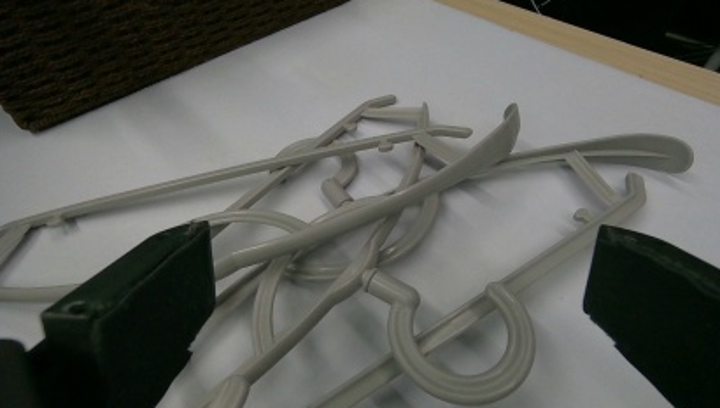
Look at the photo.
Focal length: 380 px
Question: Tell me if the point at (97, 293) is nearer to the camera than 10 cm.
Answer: Yep

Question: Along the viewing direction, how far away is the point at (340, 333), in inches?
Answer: About 8.2 in

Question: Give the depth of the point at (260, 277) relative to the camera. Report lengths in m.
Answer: About 0.226 m

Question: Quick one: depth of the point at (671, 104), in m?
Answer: About 0.316 m

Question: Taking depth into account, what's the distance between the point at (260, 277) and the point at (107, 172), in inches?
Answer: About 6.7 in

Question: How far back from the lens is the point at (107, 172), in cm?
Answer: About 29.6 cm

